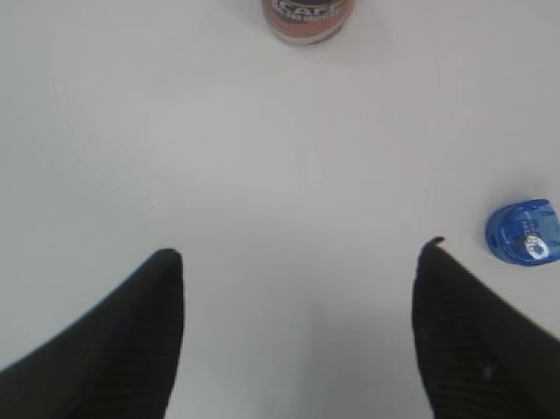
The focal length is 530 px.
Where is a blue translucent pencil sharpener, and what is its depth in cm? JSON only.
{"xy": [523, 231], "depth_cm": 30.8}
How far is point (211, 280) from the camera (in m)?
0.32
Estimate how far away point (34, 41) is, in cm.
33.6
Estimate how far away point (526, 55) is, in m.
0.34
